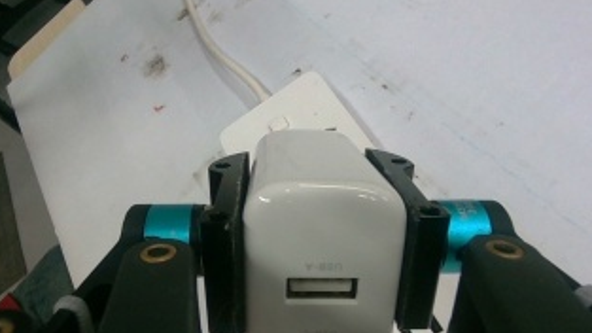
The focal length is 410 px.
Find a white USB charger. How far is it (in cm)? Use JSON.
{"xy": [320, 275], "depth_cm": 8.4}
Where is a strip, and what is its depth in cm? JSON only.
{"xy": [305, 103], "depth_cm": 28.4}
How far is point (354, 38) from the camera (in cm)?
32.6
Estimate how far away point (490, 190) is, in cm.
24.5
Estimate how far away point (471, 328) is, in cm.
7.4
